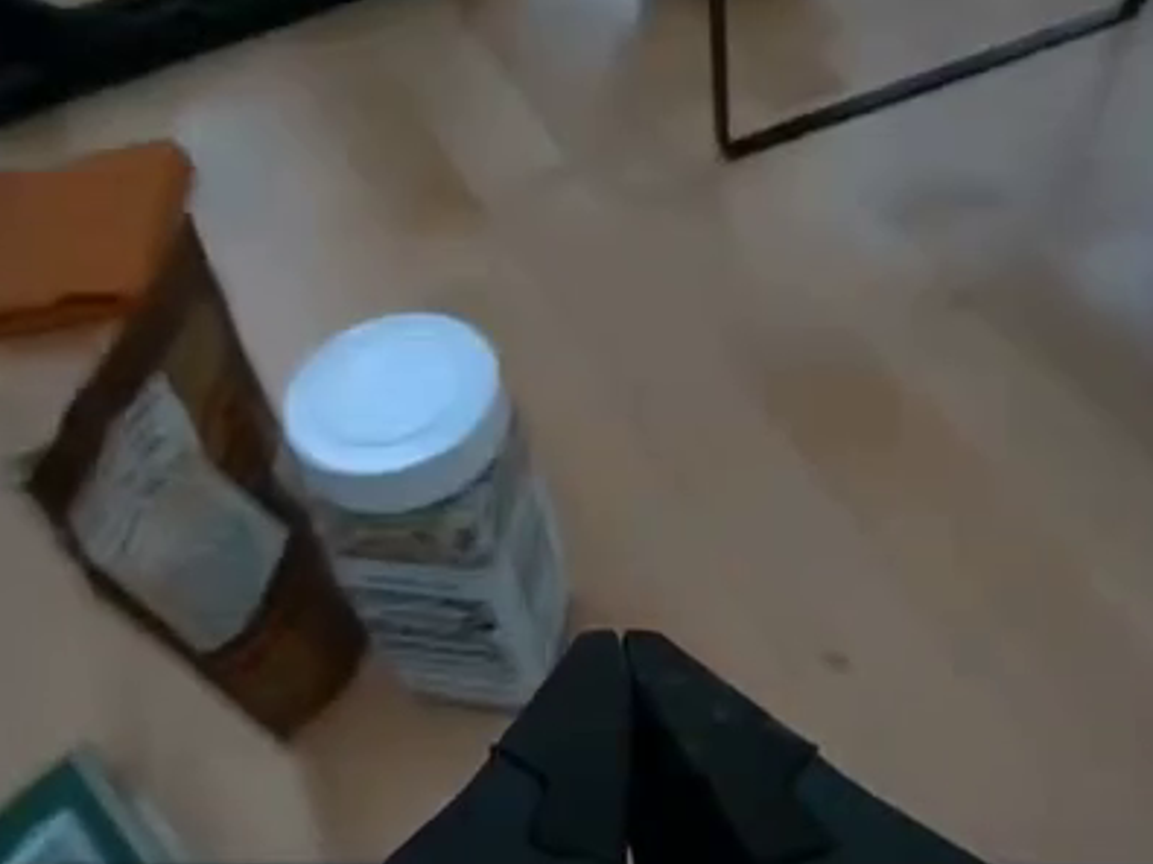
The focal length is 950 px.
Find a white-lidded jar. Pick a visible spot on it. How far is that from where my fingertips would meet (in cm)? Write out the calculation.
Where the fingertips would meet: pixel (625, 671), depth ≈ 10.9 cm
White-lidded jar: pixel (401, 430), depth ≈ 18.8 cm
Forward = object depth - fingertip depth = 18.8 - 10.9 = 7.9 cm
Right of the fingertips ≈ -3.7 cm
Down from the fingertips ≈ -3.4 cm
Total distance = sqrt(forward^2 + right^2 + down^2) = sqrt(7.9^2 + (-3.7)^2 + (-3.4)^2) = 9.4 cm
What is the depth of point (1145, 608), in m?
0.248
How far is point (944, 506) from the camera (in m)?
0.278
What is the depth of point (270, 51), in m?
0.546
